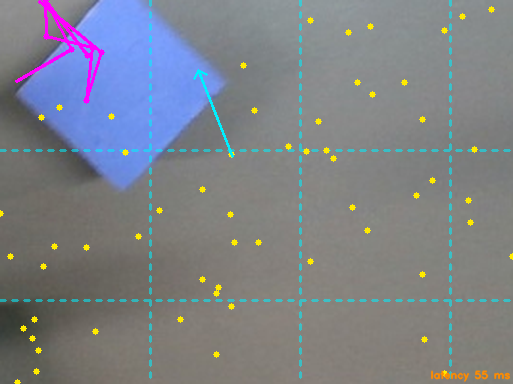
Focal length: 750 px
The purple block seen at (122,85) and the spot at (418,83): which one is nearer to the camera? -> the purple block seen at (122,85)
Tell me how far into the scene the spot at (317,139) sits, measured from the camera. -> 36.3 cm
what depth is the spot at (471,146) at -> 37.5 cm
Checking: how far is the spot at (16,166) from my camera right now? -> 34.4 cm
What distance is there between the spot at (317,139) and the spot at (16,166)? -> 14.5 cm
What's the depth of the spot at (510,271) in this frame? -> 39.4 cm
